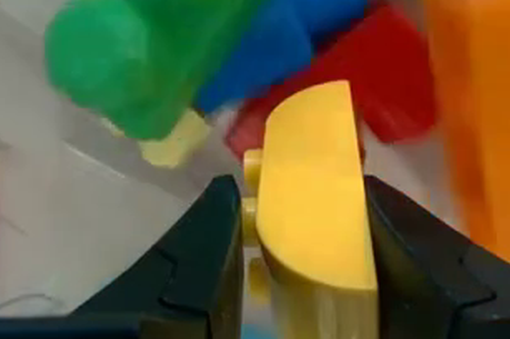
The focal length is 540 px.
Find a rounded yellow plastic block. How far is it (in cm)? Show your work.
Location: (314, 235)
Endpoints: (265, 257), (369, 244)
Size in the image = √((369 − 265)² + (257 − 244)²) = 105 px
Actual size ≈ 1.7 cm
Depth = focal length × actual size ÷ size in the image = 540 × 1.7 ÷ 105 = 8.7 cm
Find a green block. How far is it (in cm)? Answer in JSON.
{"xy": [142, 37], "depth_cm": 14.3}
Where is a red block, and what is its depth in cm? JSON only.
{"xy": [374, 58], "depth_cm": 15.8}
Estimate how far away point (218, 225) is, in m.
0.082
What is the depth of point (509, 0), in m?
0.126
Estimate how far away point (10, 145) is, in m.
0.213
